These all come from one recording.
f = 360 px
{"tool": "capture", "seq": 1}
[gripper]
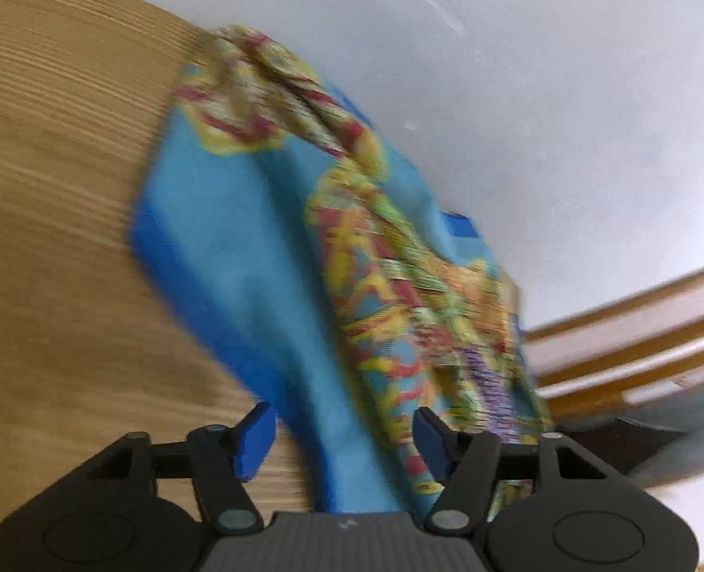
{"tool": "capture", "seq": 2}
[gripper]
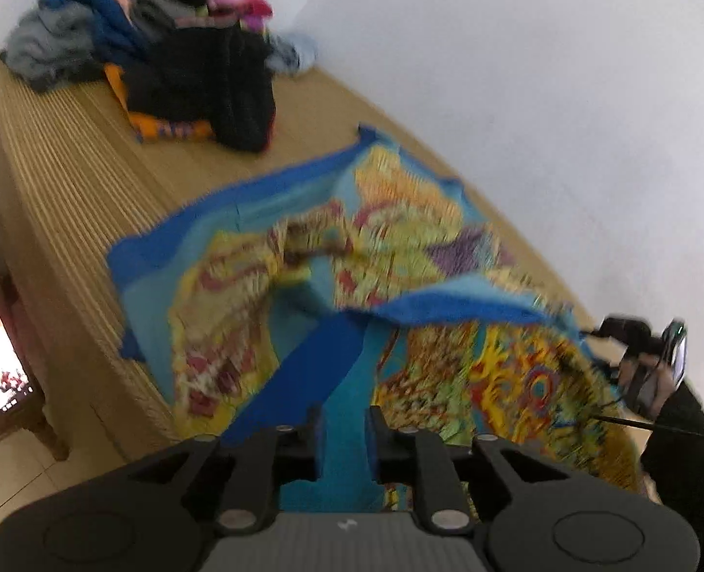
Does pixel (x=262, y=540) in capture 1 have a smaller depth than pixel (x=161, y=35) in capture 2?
yes
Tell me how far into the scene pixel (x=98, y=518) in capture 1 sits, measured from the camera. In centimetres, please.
~4.5 centimetres
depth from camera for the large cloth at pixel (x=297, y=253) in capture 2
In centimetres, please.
~30.7 centimetres
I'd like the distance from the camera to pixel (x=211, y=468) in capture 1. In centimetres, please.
~7.1 centimetres
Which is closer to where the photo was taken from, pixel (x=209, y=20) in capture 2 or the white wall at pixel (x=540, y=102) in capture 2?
pixel (x=209, y=20) in capture 2
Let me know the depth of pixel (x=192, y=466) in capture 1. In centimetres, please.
~7.1 centimetres
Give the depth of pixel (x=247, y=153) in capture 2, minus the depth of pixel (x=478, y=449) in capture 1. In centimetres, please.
32.9 centimetres
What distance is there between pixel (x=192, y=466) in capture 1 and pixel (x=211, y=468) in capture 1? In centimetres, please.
~0.5 centimetres
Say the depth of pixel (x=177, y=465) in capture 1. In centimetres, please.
~7.9 centimetres
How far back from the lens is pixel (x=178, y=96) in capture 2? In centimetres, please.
~33.8 centimetres
